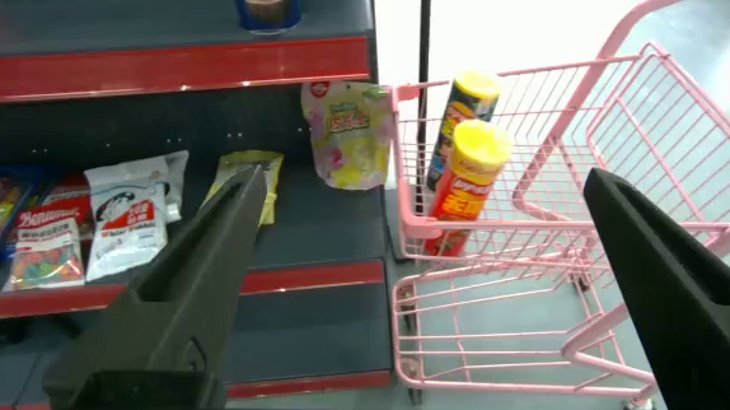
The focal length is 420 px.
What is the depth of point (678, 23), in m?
2.53
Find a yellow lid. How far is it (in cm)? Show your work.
Location: (478, 84)
Edges: (456, 78), (500, 90)
Size in the image = √((500 − 456)² + (90 − 78)²) = 46 px
Actual size ≈ 6.1 cm
Distance = focal length × actual size / size in the image = 420 × 6.1 / 46 = 55.7 cm
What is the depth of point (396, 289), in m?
1.12
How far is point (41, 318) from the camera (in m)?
1.07
